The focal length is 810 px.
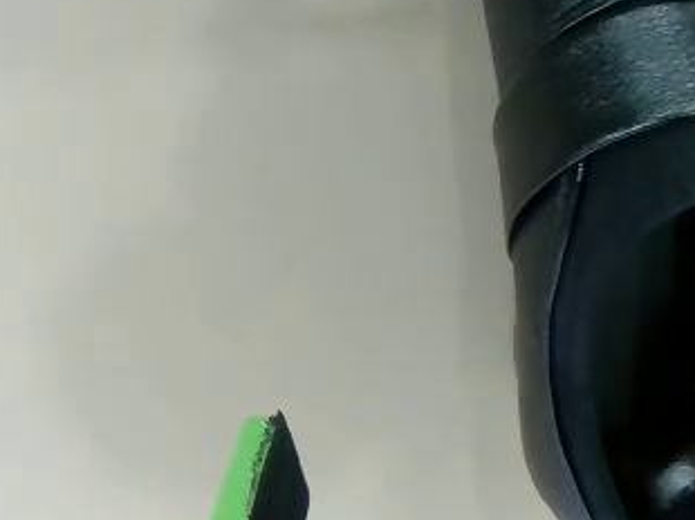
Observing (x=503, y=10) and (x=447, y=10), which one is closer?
(x=503, y=10)

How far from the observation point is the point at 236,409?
261 millimetres

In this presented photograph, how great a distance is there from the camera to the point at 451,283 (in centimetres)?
24.1

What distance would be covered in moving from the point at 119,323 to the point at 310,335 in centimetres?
6.0

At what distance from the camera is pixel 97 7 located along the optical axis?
8.16 inches

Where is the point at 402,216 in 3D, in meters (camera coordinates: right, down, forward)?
(0.016, -0.012, 0.232)

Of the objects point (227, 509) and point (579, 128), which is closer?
point (227, 509)

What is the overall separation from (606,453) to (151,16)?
15.9 centimetres

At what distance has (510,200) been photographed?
0.533 ft

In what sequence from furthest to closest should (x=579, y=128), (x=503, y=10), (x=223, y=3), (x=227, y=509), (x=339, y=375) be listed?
(x=339, y=375), (x=223, y=3), (x=503, y=10), (x=579, y=128), (x=227, y=509)

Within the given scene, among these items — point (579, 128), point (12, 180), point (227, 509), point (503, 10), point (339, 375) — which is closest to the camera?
point (227, 509)

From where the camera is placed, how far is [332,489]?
27.5 centimetres

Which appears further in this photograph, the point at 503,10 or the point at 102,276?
the point at 102,276

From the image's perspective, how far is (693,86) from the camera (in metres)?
0.125

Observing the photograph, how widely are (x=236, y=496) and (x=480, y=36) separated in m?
0.142

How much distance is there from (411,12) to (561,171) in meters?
0.086

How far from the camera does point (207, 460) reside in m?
0.270

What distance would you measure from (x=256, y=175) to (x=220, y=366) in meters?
0.065

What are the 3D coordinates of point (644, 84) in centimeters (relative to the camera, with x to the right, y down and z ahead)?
(5.0, -2.9, 12.8)

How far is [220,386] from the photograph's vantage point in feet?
0.844

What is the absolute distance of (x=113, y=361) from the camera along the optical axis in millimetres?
254

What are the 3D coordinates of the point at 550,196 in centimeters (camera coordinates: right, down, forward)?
(3.8, -1.2, 14.8)

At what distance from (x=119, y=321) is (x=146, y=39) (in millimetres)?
89
